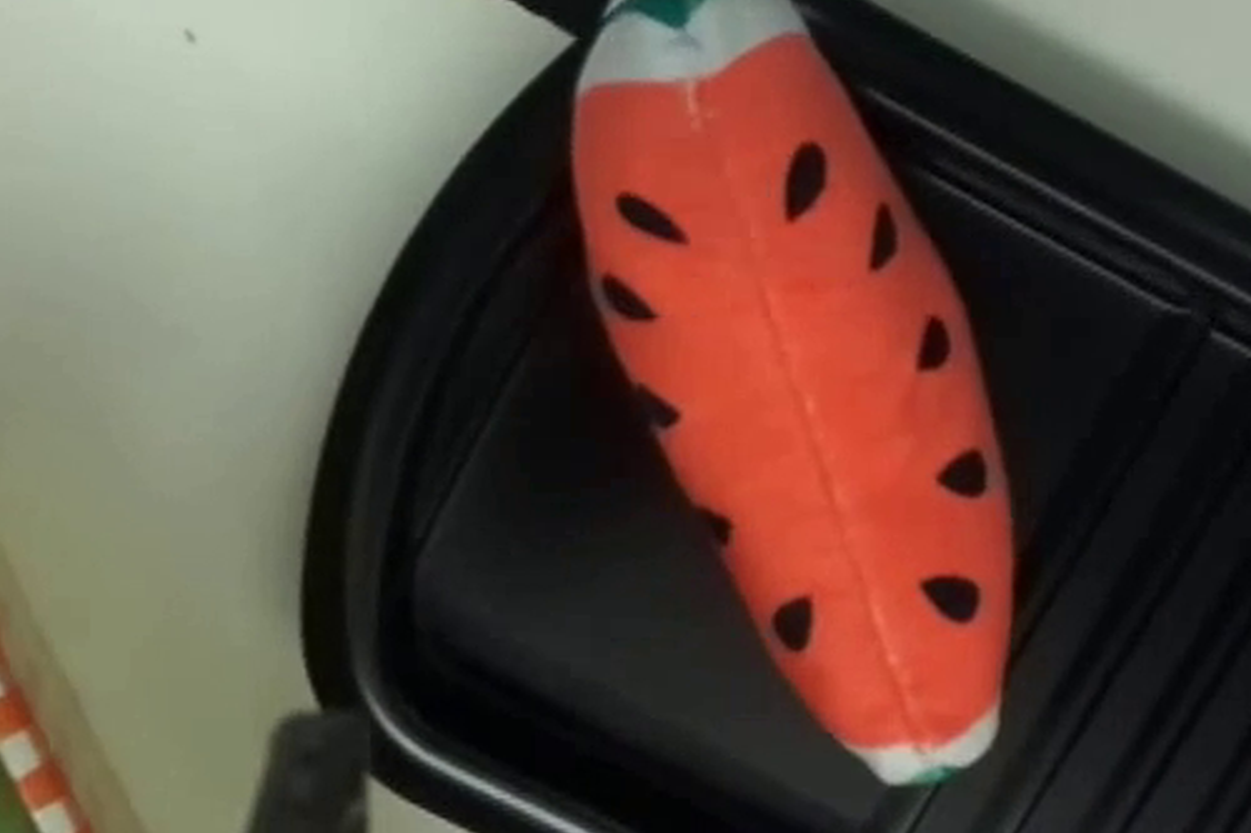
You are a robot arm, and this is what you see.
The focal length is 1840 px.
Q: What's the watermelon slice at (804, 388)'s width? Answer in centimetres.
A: 5.3
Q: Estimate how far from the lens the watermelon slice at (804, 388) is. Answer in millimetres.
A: 279
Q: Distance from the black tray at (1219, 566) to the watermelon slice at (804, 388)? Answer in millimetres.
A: 103
